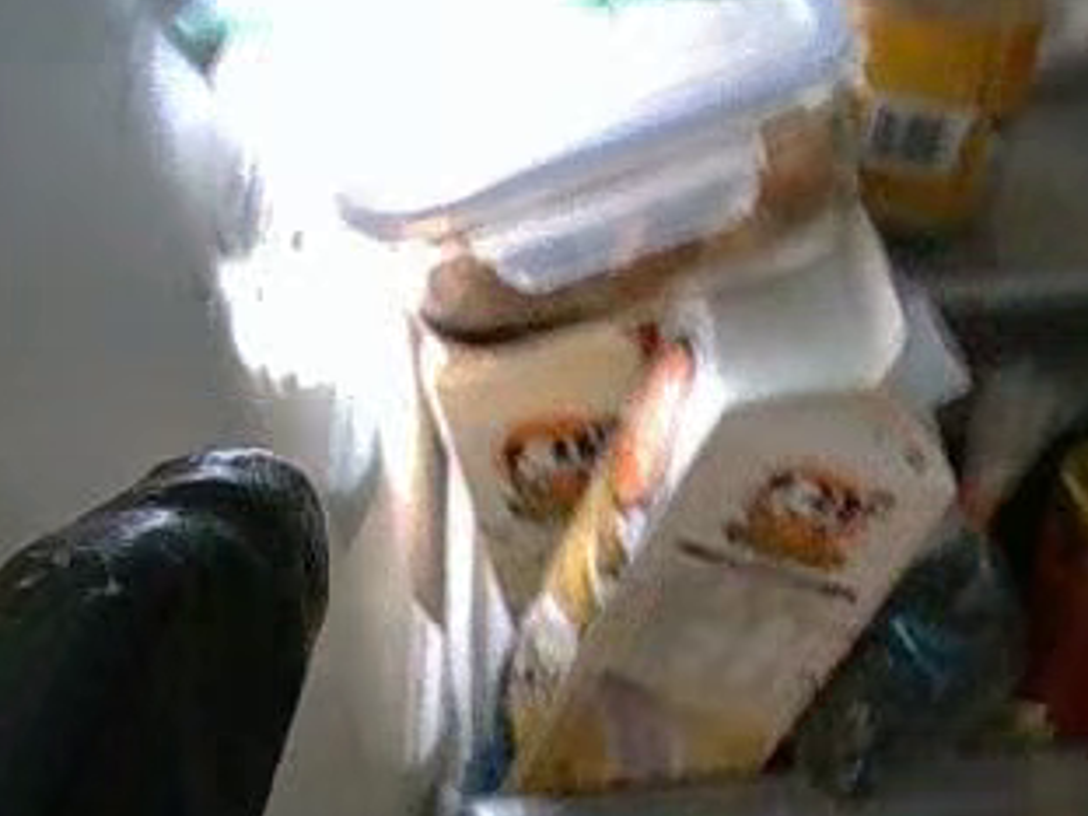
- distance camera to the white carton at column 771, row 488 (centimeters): 35.4
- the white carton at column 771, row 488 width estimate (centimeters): 8.6
